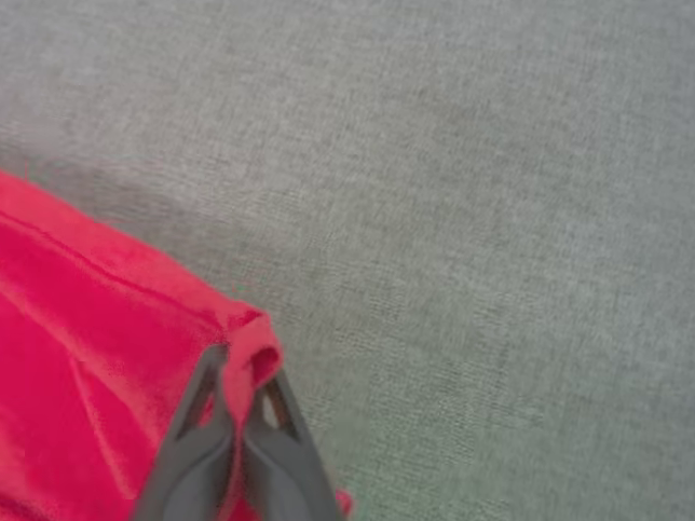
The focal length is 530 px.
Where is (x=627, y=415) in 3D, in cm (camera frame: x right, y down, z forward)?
(7.6, 4.3, 16.2)

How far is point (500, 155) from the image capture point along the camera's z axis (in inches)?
7.19

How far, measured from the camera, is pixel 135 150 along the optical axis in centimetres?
17.2

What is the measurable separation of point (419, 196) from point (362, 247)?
0.95 inches

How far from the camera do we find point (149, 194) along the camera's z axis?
16.7 cm

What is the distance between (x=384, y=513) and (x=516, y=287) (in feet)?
0.248

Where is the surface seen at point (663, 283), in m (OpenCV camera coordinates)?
(0.090, 0.007, 0.175)

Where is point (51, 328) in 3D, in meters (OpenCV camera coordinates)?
(-0.088, 0.020, 0.145)

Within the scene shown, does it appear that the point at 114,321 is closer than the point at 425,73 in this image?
Yes

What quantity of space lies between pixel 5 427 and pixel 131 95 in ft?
0.385

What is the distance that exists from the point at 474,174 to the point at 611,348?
64mm

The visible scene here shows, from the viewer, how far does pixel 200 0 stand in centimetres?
19.5

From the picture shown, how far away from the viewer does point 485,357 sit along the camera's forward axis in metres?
0.162

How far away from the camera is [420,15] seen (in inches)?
7.85

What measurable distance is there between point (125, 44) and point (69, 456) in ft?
0.469

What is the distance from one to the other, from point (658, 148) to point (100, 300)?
0.177m

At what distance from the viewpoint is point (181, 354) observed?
135 mm

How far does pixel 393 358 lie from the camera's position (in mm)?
159

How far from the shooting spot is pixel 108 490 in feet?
0.436
